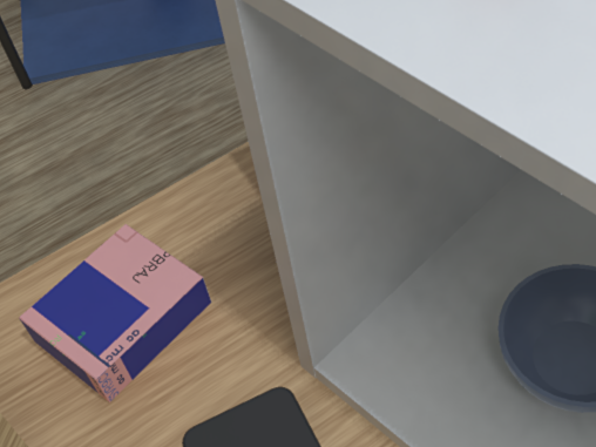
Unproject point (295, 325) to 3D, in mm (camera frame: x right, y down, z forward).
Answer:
(-2, 60, 548)

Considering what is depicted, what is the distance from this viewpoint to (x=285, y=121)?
0.416 metres

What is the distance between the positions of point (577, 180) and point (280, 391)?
339 millimetres

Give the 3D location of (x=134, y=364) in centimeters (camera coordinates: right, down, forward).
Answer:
(-10.2, 8.8, 59.2)

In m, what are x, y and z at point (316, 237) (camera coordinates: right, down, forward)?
(0.010, 0.007, 0.491)

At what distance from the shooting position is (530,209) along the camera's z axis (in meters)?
0.629

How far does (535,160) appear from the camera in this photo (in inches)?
10.89

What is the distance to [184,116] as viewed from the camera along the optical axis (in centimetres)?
175.7

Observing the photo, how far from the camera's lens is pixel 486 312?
584 millimetres

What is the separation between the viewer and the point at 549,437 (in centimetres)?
52.9

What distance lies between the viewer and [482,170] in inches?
23.75

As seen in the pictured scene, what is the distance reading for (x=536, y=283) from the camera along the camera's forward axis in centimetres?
56.1

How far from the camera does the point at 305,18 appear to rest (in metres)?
0.324
